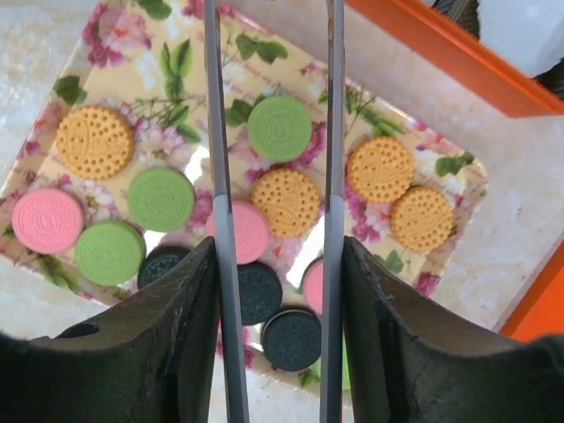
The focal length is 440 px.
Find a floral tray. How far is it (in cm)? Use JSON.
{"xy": [162, 12], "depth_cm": 28.7}
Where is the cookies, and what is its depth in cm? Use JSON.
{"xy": [162, 197], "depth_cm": 29.0}
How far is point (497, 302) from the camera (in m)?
0.353
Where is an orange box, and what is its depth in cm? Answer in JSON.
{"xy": [432, 32], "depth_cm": 27.5}
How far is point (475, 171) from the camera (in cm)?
32.3
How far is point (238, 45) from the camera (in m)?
0.297
